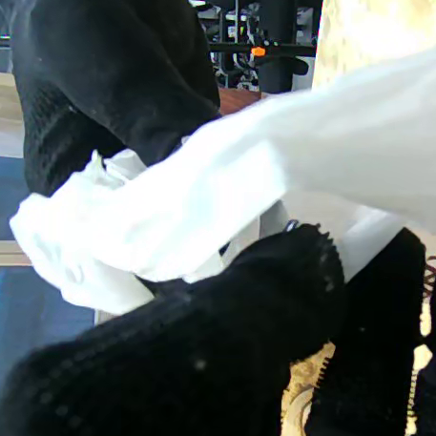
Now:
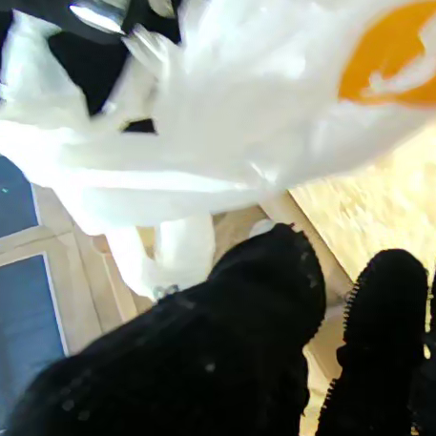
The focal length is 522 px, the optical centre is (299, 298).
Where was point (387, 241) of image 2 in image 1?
hidden
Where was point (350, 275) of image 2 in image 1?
hidden
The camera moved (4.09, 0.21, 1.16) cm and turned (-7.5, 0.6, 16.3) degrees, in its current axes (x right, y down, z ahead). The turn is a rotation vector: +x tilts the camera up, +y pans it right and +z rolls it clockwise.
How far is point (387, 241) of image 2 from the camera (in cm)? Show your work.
Same point in image 1: hidden, so can't triangulate
Estimated depth ≈ 48.2 cm
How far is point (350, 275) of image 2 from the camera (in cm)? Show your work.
Same point in image 1: hidden, so can't triangulate
Estimated depth ≈ 60.5 cm
